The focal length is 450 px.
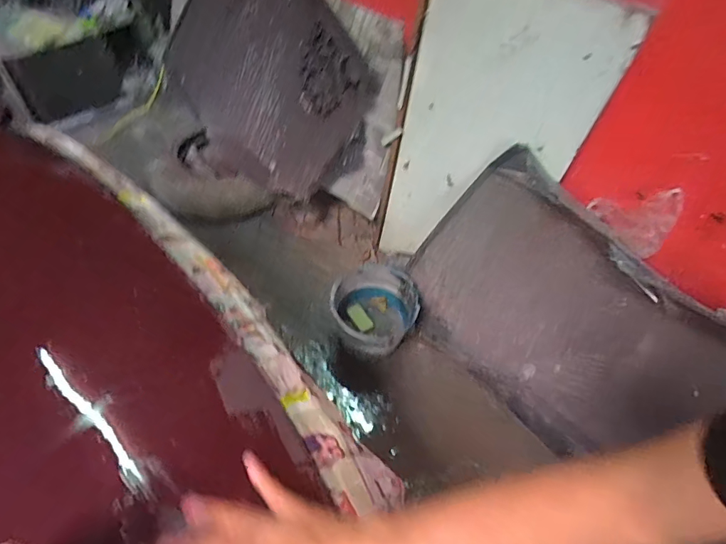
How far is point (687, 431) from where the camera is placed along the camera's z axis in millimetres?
312

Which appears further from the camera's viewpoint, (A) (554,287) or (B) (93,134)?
(B) (93,134)

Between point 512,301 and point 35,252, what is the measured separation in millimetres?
1101

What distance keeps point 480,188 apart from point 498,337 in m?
0.459

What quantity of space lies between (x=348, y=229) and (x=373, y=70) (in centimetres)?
56.1

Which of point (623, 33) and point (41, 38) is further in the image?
point (41, 38)

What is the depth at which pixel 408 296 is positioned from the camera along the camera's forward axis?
1366 millimetres

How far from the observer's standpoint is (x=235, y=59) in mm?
1458

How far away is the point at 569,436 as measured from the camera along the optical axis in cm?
126.1

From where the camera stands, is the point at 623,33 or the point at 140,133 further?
the point at 140,133

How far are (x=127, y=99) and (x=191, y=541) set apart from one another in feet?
6.164

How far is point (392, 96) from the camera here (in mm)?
1245

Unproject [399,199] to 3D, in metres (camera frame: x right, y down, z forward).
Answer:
(0.118, -0.237, 1.460)

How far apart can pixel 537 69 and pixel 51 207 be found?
0.916 metres

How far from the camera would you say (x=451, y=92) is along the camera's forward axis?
1.071 meters

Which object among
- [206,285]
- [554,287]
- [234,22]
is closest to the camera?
[206,285]

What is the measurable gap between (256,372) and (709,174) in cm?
87.5

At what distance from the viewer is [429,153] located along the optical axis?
50.32 inches

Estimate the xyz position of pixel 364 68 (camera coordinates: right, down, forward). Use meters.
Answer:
(0.004, -0.555, 1.223)

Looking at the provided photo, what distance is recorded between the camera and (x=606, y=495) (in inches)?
13.30

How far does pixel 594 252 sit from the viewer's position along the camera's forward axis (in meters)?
1.091

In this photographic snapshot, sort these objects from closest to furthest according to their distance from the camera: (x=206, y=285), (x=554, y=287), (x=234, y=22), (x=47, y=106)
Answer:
(x=206, y=285) < (x=554, y=287) < (x=234, y=22) < (x=47, y=106)

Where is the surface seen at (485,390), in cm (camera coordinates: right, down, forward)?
(37.5, 36.4, 138.1)
